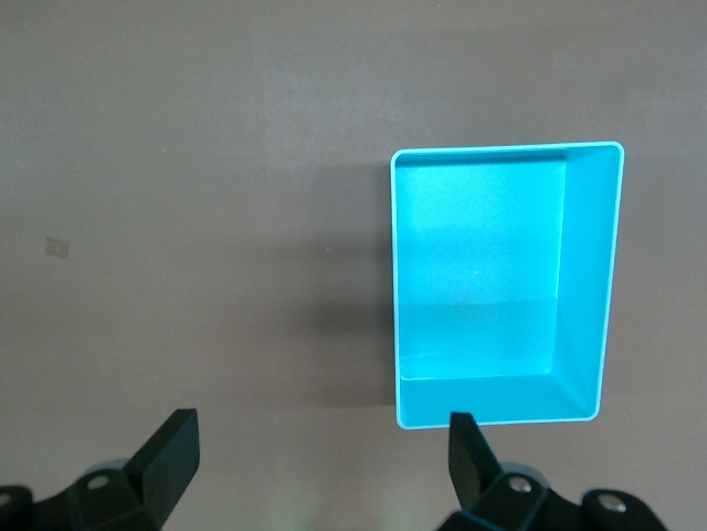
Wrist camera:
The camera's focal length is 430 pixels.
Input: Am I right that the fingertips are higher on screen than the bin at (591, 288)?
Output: no
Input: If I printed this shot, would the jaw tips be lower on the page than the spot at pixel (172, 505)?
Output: no
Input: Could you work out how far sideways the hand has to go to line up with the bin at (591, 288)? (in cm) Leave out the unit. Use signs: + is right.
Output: +28.9
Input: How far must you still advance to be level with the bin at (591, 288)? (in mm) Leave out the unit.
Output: 331
